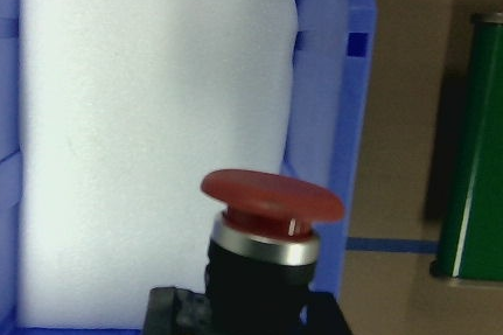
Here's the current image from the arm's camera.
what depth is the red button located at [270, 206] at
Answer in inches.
5.7 inches
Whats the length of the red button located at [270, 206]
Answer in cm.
3.9 centimeters
